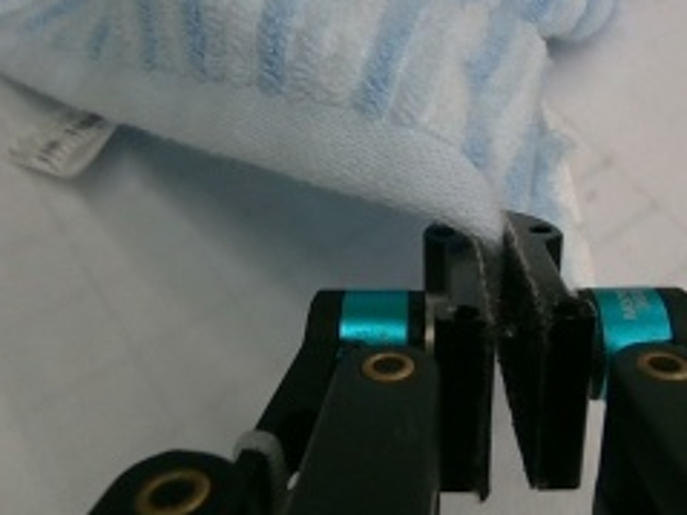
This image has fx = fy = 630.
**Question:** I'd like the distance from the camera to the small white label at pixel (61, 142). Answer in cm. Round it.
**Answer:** Depth: 17 centimeters.

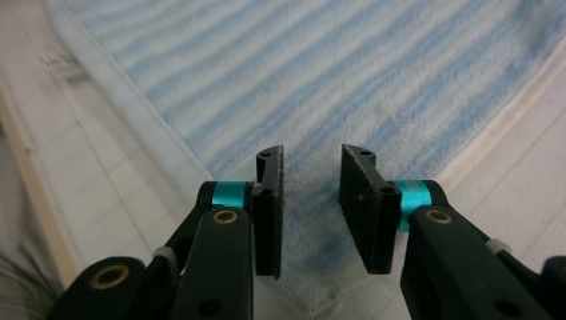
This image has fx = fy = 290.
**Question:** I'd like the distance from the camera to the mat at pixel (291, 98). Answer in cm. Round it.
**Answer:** Depth: 14 centimeters.

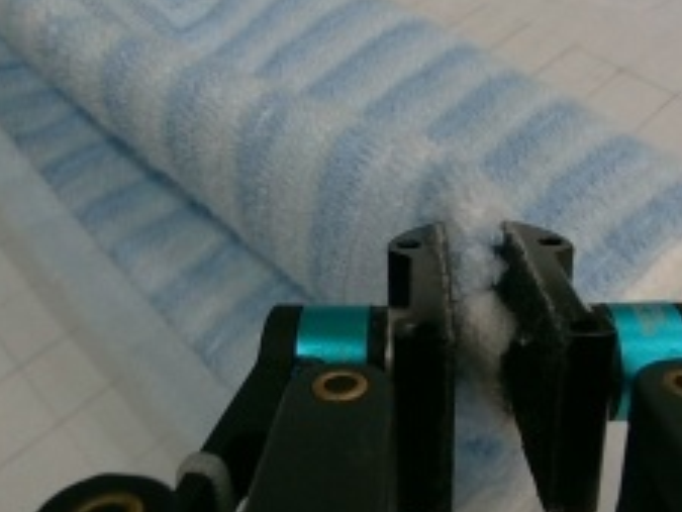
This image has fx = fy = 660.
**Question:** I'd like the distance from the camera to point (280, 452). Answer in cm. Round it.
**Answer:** Depth: 6 centimeters.

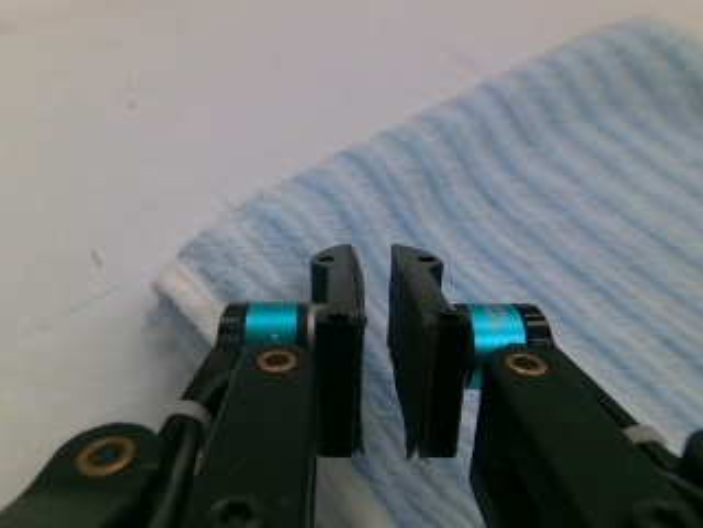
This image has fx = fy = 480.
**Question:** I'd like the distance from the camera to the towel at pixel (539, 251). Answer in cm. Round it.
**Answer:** Depth: 16 centimeters.

